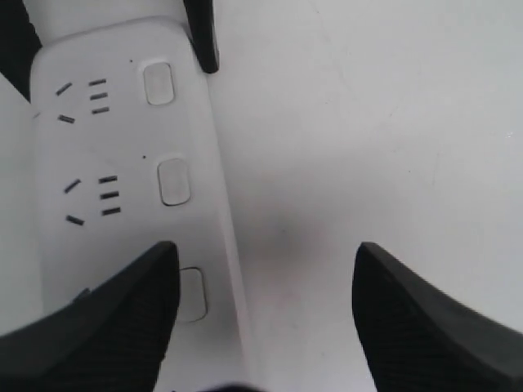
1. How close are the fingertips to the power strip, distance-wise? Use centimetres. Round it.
Roughly 7 centimetres
